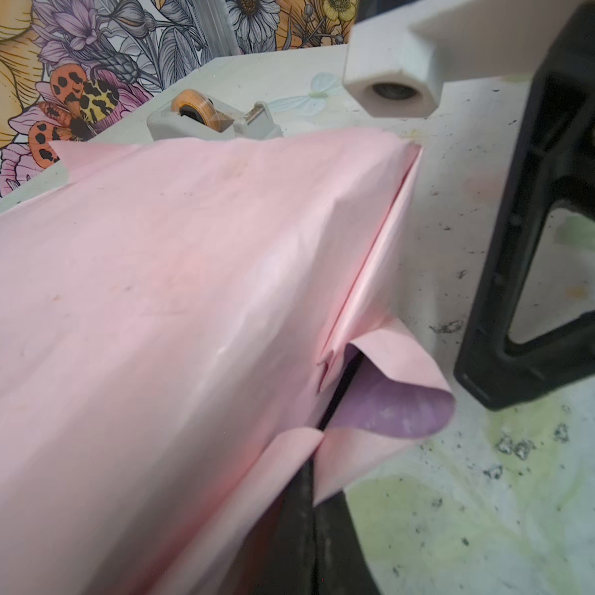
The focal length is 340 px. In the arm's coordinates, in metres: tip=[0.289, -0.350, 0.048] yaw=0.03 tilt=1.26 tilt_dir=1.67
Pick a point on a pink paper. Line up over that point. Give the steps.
Pink paper: pixel (96, 356)
Spot straight below the gripper: (312, 479)
Offset right in the image ≈ -0.038 m
Offset up in the image ≈ 0.012 m
Image right, in the arm's axes = (cos(yaw), sin(yaw)) = (cos(0.03), sin(0.03)) = (1.000, 0.030)
Image up, in the arm's axes = (-sin(yaw), cos(yaw)) = (-0.030, 1.000)
Move = offset right × image right + offset up × image up = -0.038 × (1.000, 0.030) + 0.012 × (-0.030, 1.000) = (-0.038, 0.011) m
Goal = tip + move = (0.289, -0.350) + (-0.038, 0.011) = (0.251, -0.339) m
Length of the move = √((-0.038)² + 0.011²) = 0.040 m
Lined up to begin with (within 0.02 m)? 0.040 ≥ 0.02, so no
